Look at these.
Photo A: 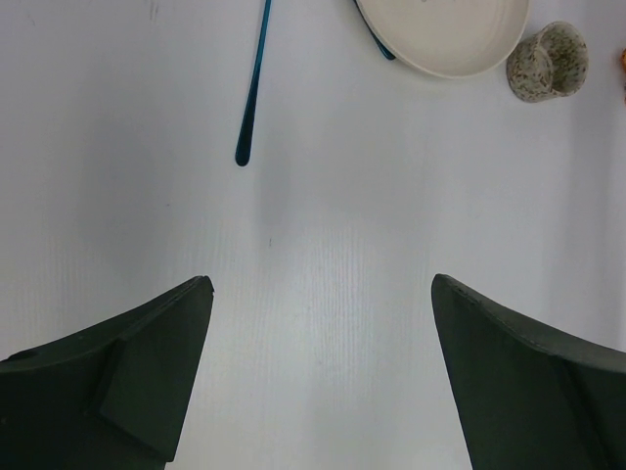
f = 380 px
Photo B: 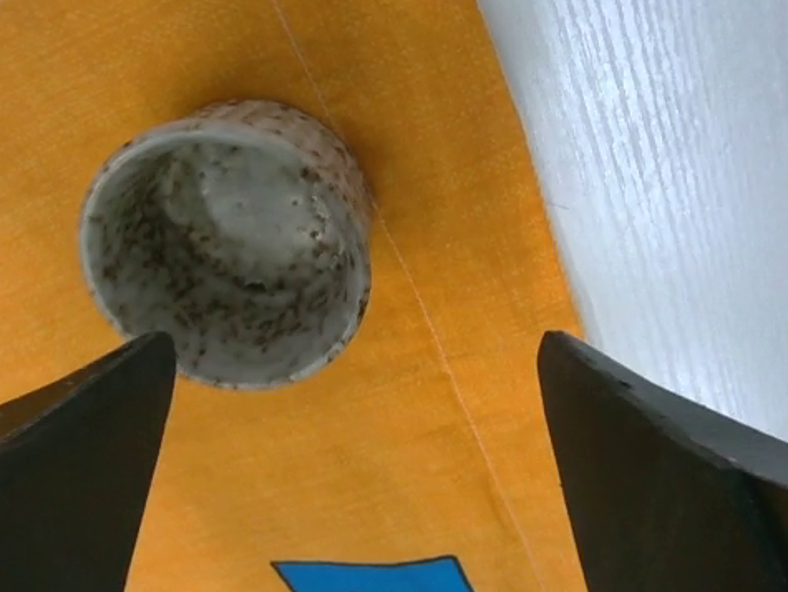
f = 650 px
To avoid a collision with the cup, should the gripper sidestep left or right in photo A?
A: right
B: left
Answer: B: left
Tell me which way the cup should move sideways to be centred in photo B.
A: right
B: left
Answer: A: right
